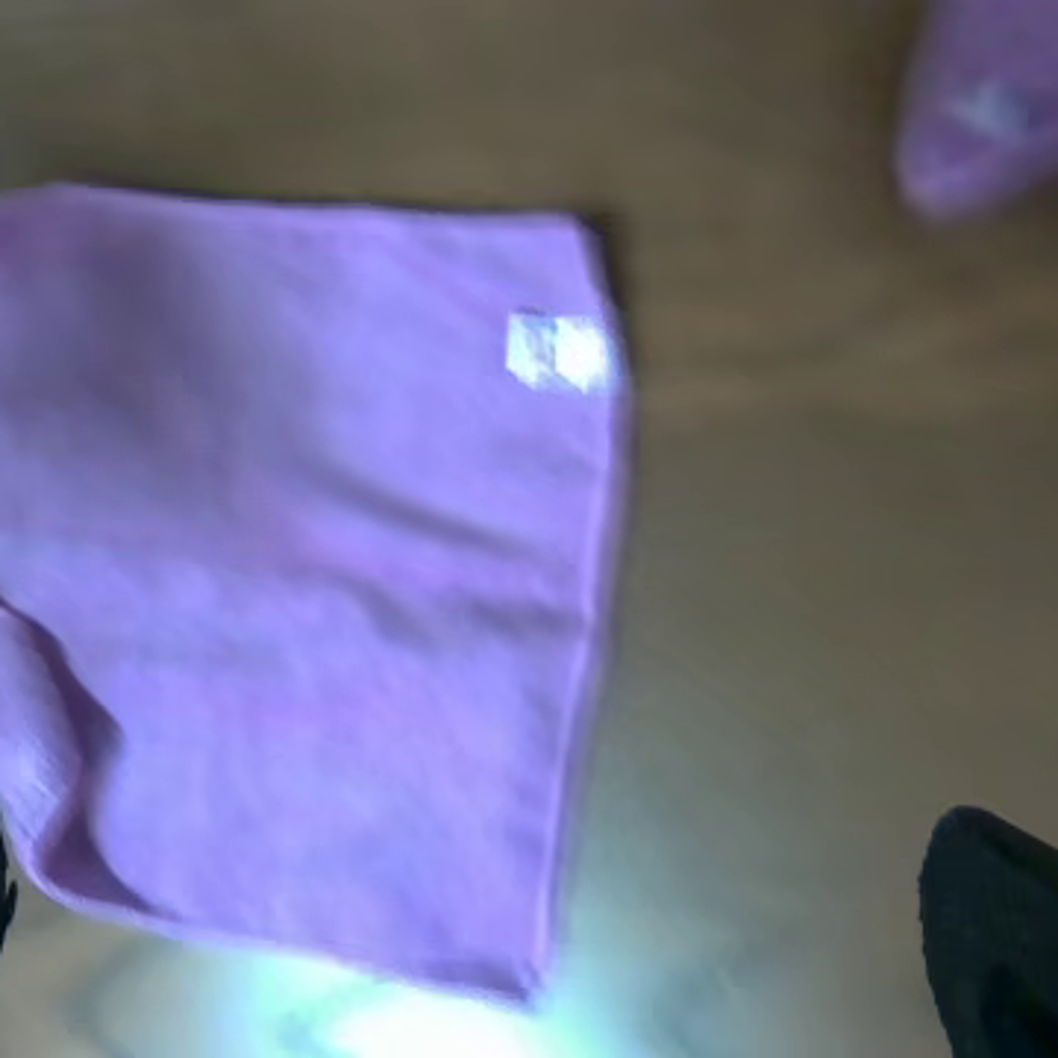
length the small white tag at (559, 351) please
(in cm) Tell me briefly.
Somewhere around 4 centimeters.
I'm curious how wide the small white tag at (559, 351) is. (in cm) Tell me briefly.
Around 3 centimeters across.
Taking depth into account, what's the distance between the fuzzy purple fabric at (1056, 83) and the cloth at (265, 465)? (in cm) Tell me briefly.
Roughly 30 centimeters.
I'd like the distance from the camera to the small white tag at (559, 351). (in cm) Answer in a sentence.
The depth is 35 centimeters.
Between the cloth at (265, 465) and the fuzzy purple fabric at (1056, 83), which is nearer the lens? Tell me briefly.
Going with the fuzzy purple fabric.
